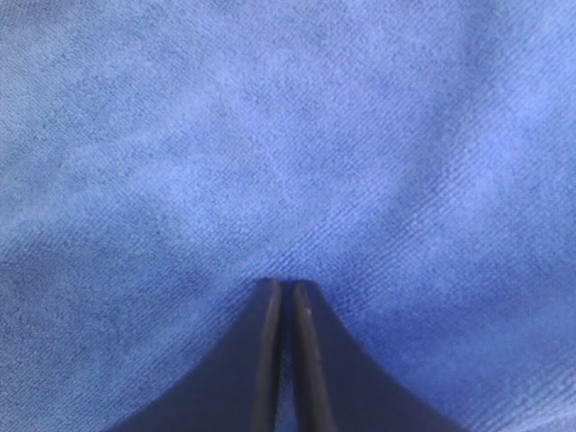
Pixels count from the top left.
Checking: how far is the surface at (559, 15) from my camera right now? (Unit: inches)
~3.9 inches.

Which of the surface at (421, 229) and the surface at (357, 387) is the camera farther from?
The surface at (421, 229).

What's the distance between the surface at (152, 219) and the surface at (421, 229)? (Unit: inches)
~2.8 inches.

